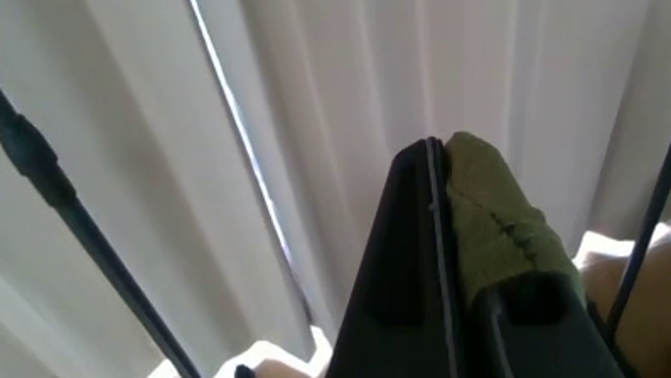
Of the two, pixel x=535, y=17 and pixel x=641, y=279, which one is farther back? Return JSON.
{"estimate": "pixel x=641, y=279"}
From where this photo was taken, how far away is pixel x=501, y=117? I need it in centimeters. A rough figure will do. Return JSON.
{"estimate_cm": 80}
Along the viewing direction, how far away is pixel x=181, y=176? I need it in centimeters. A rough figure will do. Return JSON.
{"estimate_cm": 84}
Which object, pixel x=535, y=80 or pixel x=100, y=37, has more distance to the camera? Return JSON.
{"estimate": "pixel x=535, y=80"}
